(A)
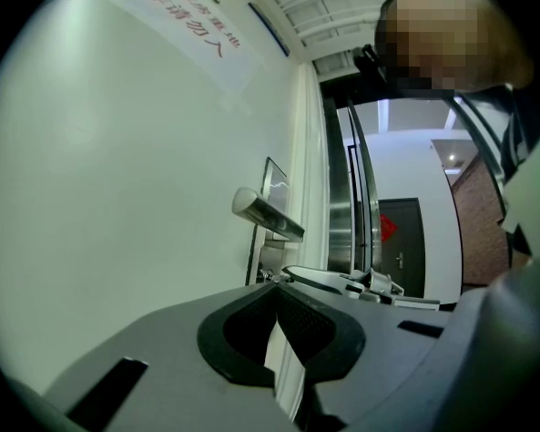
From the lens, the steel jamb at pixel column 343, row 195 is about 60 cm away.
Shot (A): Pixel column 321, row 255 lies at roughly 30 cm from the camera.
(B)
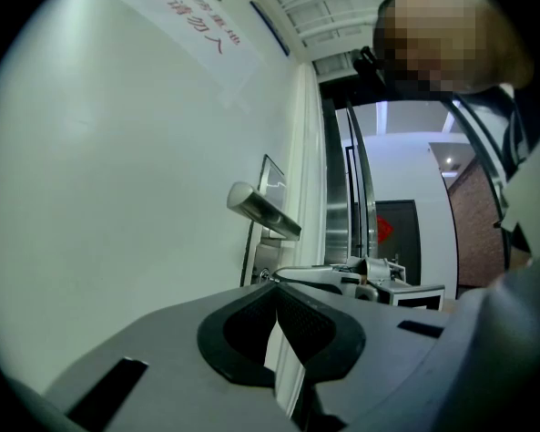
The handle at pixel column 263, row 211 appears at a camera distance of 11 cm.
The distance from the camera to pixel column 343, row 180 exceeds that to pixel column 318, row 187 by 31 cm.
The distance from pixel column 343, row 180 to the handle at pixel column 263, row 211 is 69 cm.
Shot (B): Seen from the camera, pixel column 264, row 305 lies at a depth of 9 cm.
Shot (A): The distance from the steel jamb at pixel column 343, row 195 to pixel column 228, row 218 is 59 cm.
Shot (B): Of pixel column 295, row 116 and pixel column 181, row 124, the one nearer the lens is pixel column 181, row 124.
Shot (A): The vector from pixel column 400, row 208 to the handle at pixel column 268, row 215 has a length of 396 cm.
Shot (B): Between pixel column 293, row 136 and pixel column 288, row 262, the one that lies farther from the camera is pixel column 293, row 136.
